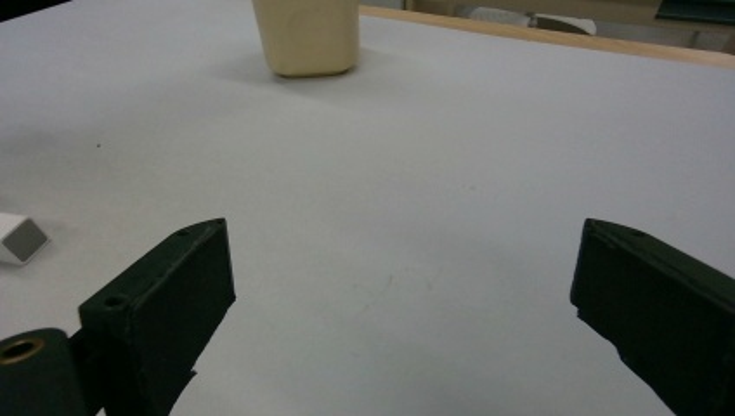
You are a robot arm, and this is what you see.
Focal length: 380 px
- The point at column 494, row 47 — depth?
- 36.0 centimeters
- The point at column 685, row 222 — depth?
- 19.4 centimeters
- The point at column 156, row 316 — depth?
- 6.3 centimeters
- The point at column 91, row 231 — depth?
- 20.9 centimeters
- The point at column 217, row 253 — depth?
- 8.2 centimeters
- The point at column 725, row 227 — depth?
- 19.1 centimeters
